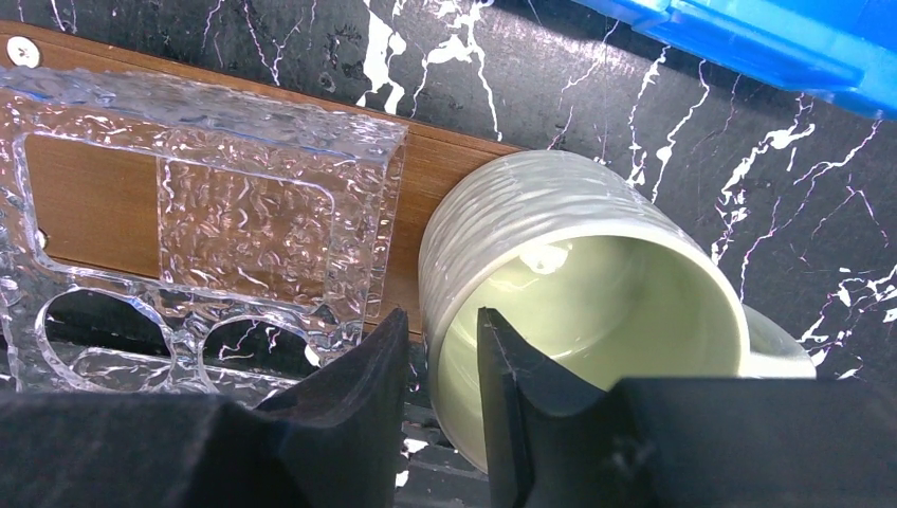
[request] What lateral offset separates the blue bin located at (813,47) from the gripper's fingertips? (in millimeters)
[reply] Right by 131 mm
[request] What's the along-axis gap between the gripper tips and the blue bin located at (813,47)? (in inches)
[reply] Around 3 in
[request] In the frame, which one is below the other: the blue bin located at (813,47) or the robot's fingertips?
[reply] The robot's fingertips
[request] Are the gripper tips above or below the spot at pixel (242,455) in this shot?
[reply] Above
